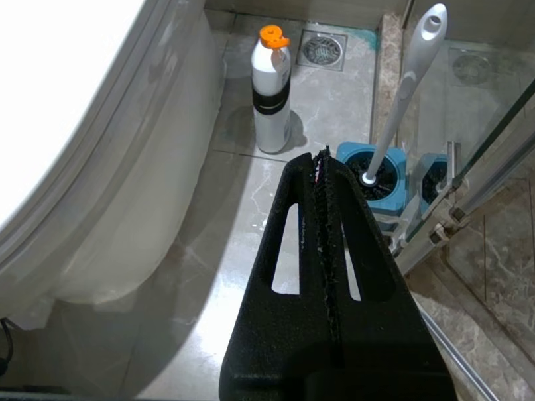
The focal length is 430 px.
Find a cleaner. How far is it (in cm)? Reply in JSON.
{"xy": [269, 57], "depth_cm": 58.4}
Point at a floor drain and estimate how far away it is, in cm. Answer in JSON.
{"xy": [322, 47], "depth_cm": 90.4}
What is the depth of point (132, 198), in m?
0.582
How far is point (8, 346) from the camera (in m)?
0.664
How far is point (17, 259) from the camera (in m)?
0.312
